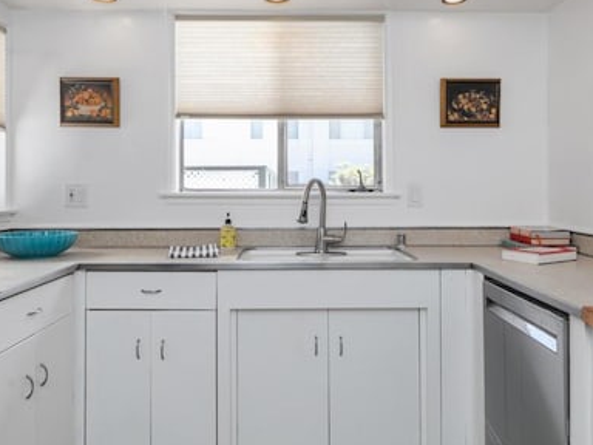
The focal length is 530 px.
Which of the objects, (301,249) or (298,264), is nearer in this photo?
(298,264)

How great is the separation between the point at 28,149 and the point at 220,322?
1.44 metres

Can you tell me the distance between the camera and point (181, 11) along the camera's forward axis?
2.71m

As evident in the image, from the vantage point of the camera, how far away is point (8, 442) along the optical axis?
1.76 meters

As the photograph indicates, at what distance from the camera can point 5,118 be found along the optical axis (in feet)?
8.94

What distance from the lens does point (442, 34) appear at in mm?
2701

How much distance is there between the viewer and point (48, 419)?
2.03m

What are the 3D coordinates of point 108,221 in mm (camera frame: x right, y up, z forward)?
(-970, 10, 2796)

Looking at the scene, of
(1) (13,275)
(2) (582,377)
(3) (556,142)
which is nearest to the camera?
(2) (582,377)

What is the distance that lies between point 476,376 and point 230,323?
3.38ft

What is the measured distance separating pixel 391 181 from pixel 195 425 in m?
1.47

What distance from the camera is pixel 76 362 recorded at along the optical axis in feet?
7.36

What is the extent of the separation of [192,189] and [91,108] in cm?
65

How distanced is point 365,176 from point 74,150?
1.53 meters

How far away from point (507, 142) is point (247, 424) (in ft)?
6.16

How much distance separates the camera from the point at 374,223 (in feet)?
9.05

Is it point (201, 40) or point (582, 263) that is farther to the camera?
point (201, 40)

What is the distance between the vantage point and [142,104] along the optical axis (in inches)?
109

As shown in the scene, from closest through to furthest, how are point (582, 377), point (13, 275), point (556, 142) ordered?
point (582, 377), point (13, 275), point (556, 142)

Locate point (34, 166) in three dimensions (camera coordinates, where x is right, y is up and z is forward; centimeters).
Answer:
(-135, 30, 279)

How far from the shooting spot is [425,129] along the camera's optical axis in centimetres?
275

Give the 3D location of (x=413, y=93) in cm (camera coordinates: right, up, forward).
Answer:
(62, 68, 273)

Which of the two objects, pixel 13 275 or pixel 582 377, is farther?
pixel 13 275
